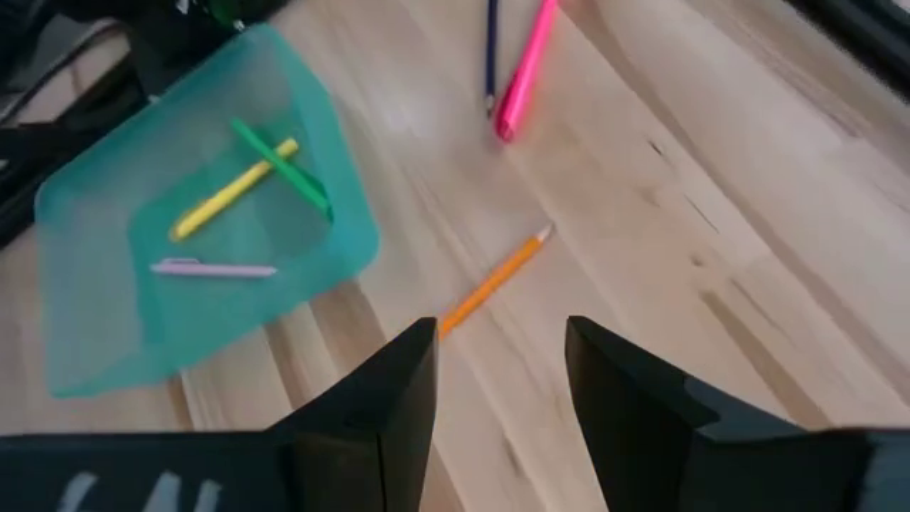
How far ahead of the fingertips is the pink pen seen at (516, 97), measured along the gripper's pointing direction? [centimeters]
23.5 centimetres

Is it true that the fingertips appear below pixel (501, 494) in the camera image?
no

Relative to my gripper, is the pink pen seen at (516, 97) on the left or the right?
right

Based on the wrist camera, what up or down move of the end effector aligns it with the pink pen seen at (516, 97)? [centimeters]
up 4.7 centimetres

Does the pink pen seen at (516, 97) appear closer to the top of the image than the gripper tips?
yes

